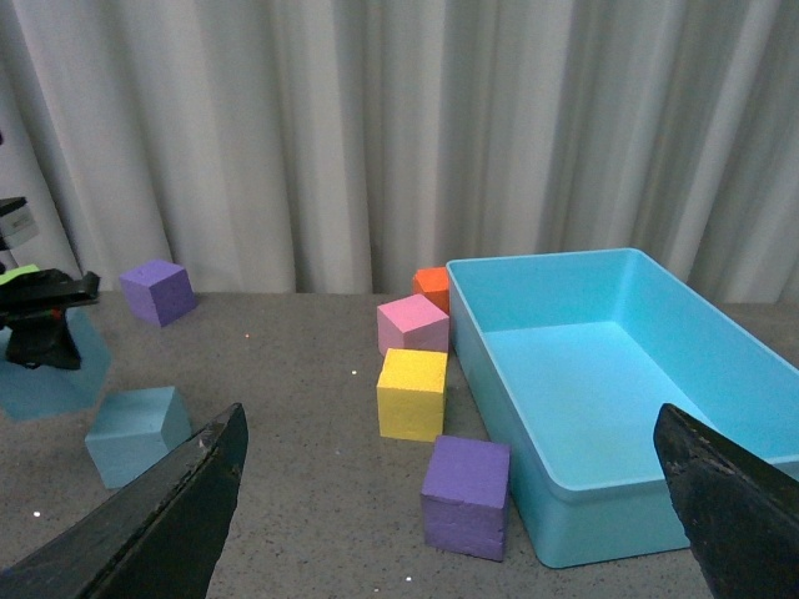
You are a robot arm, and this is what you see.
[request] the 3d offset from hand to the purple cube @ [465, 489] in hand frame
A) 1.4 inches left, 8.4 inches down, 6.3 inches forward
B) 1.4 inches right, 8.4 inches down, 6.3 inches forward
C) 1.4 inches right, 8.4 inches up, 6.3 inches forward
D) 1.4 inches left, 8.4 inches up, 6.3 inches forward
[reply] B
